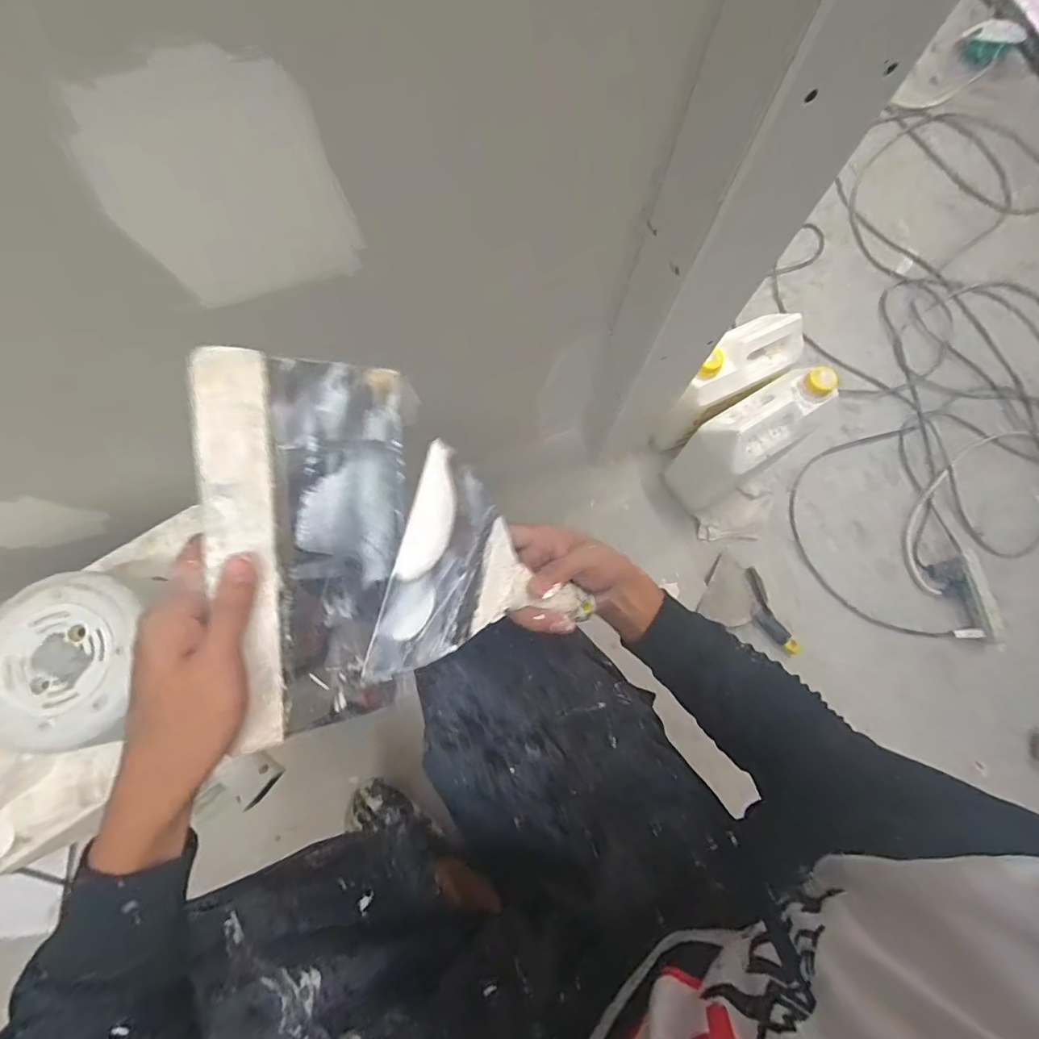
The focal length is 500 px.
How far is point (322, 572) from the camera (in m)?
0.322
